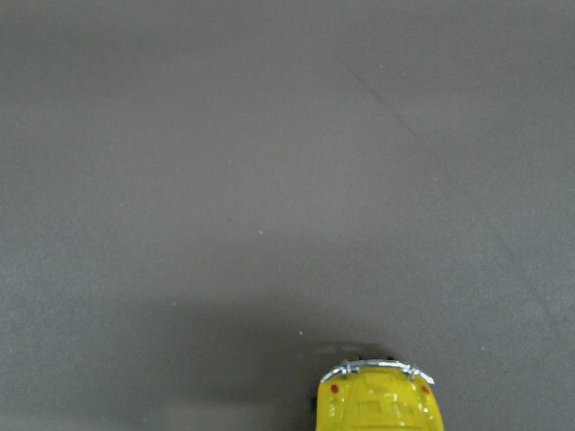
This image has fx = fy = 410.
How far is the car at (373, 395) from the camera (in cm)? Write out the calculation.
Real size ≈ 4.5 cm
Endpoints: (317, 395), (433, 395)
Apparent size = 433 − 317 = 116 px
Depth = focal length × real size / apparent size = 410 × 4.5 / 116 = 15.9 cm
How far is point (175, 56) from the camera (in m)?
0.17
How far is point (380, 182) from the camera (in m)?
0.17
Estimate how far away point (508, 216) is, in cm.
17.3
